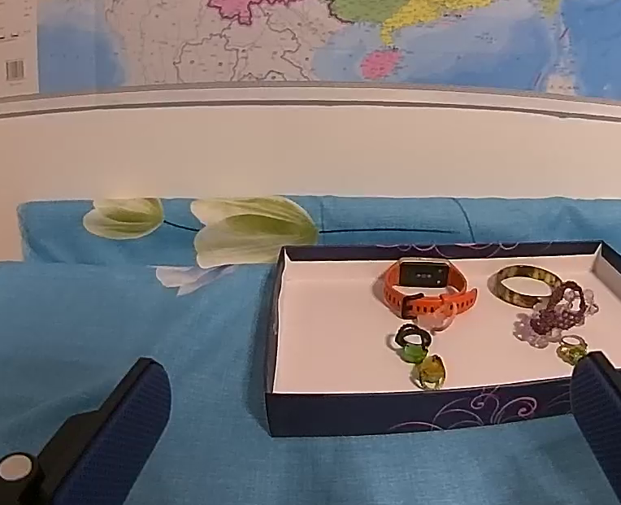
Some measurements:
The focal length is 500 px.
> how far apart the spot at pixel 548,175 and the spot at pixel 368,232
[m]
0.201
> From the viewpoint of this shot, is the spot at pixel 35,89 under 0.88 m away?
yes
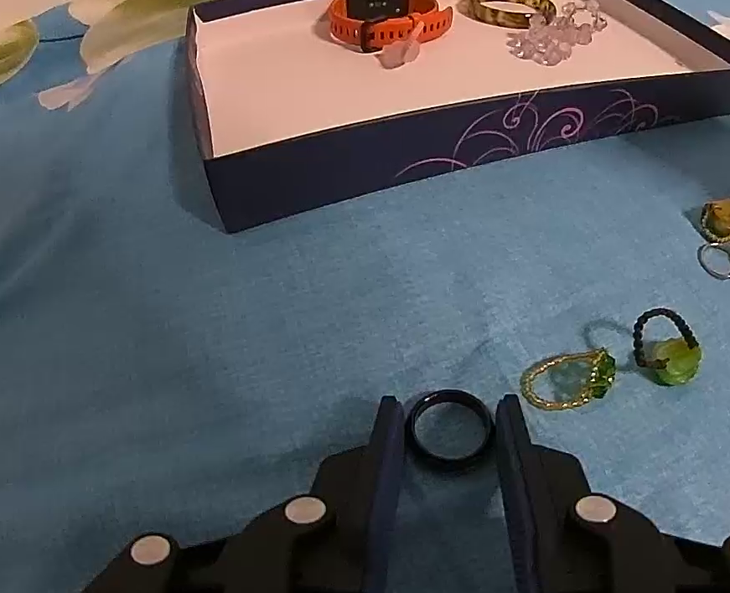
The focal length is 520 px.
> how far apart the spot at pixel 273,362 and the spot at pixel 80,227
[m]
0.111
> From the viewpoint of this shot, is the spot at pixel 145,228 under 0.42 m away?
yes
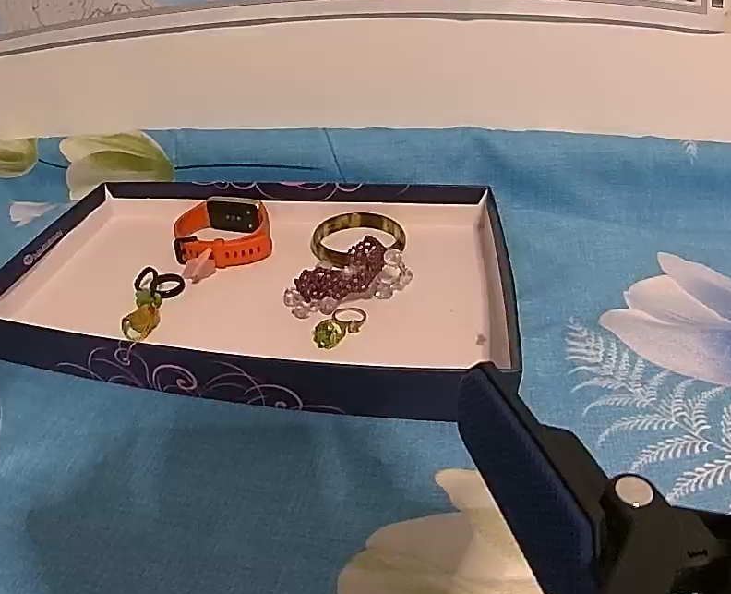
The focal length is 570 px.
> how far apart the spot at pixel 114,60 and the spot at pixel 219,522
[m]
0.421
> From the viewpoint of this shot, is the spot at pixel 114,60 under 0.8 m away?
yes
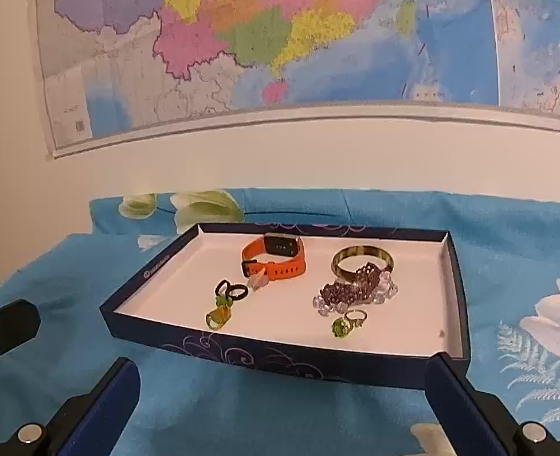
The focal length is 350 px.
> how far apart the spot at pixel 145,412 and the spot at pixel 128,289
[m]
0.139
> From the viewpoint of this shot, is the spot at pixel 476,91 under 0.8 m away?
yes
